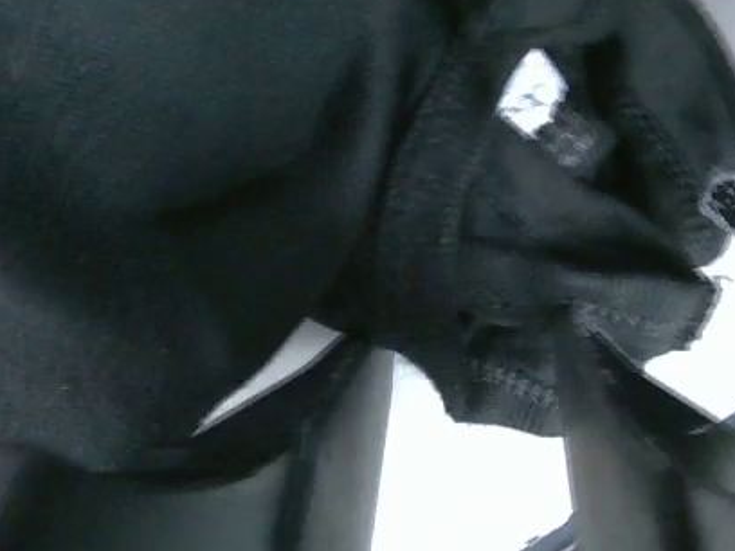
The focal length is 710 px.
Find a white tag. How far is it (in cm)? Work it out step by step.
Pixel: (535, 87)
Opposite edges: (512, 124), (553, 66)
Apparent size = √((553 − 512)² + (124 − 66)²) = 71 px
Real size ≈ 1.4 cm
Distance = focal length × real size / apparent size = 710 × 1.4 / 71 = 14.0 cm
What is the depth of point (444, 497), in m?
0.183
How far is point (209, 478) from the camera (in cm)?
6.5
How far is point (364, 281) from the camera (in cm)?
12.6
